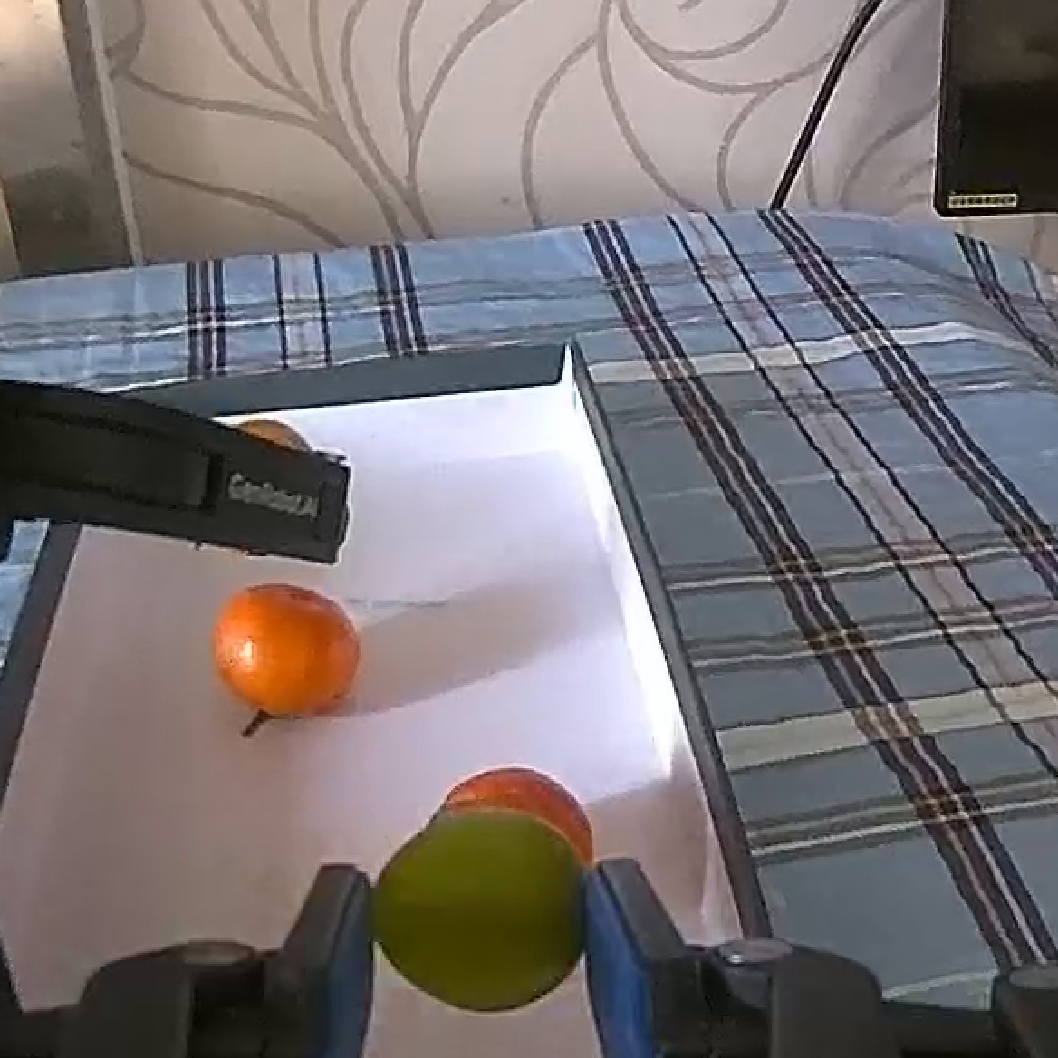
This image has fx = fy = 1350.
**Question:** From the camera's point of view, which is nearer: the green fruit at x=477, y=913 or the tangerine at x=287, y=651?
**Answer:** The green fruit

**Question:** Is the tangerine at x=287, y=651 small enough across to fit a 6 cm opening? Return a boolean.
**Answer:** True

